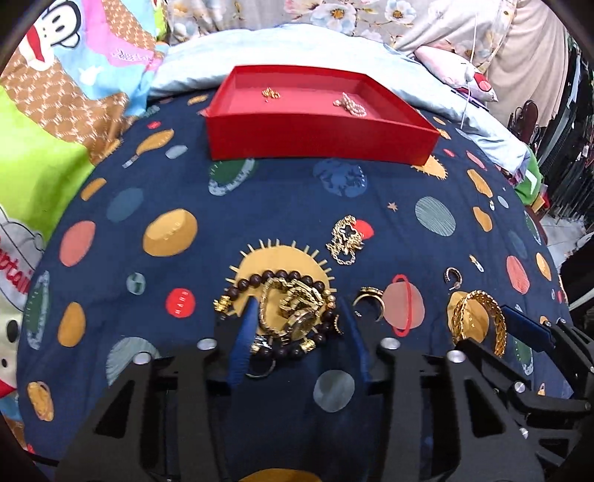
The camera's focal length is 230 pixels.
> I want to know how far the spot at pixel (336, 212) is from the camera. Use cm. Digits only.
17.9
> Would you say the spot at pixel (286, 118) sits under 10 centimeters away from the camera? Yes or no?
No.
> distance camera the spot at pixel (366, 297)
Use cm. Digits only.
13.9
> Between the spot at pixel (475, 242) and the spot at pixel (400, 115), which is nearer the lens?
spot at pixel (475, 242)
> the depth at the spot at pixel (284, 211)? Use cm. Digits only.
17.3
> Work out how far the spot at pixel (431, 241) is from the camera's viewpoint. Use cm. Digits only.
17.2
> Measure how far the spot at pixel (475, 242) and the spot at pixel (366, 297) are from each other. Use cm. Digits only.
14.3
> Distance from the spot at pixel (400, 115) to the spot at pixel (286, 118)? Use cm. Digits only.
19.0
